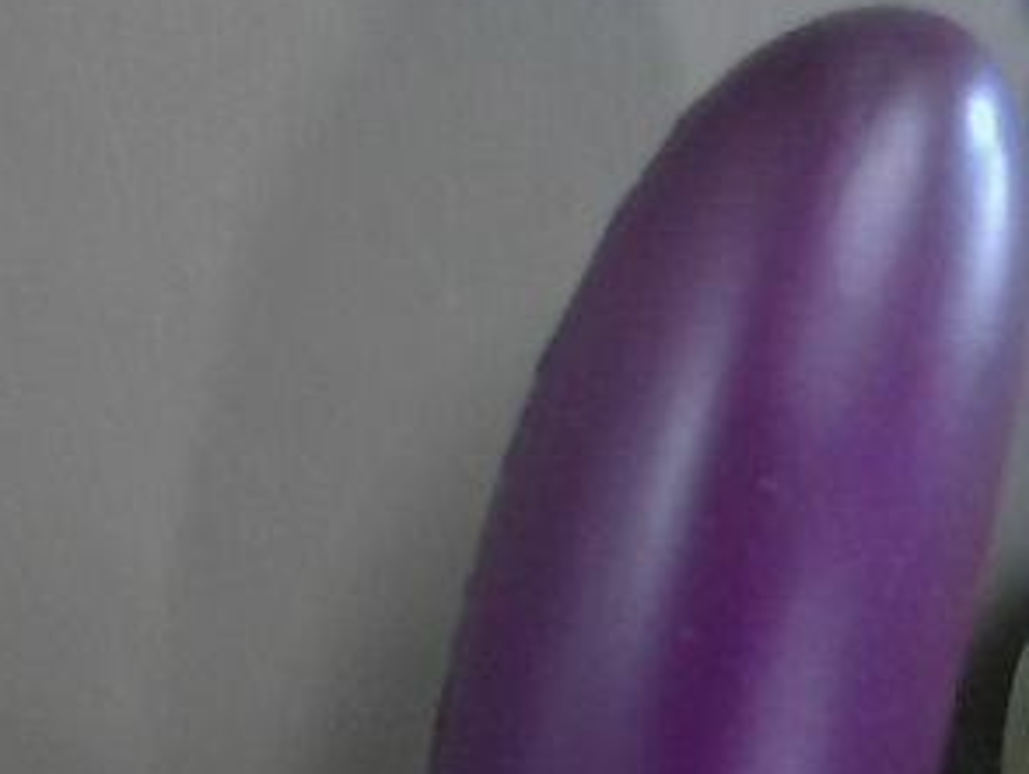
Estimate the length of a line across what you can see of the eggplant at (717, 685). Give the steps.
True size ≈ 3.9 cm
Edges: (457, 643), (945, 722)
Apparent size = √((945 - 457)² + (722 - 643)²) = 494 px
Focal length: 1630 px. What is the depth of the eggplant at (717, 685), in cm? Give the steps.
Depth = focal length × true size / apparent size = 1630 × 3.9 / 494 = 12.9 cm
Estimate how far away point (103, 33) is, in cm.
17.2
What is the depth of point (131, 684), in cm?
17.4
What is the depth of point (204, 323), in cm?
17.5
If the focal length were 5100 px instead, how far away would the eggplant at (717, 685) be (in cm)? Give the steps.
Depth = focal length × true size / apparent size = 5100 × 3.9 / 494 = 40.3 cm
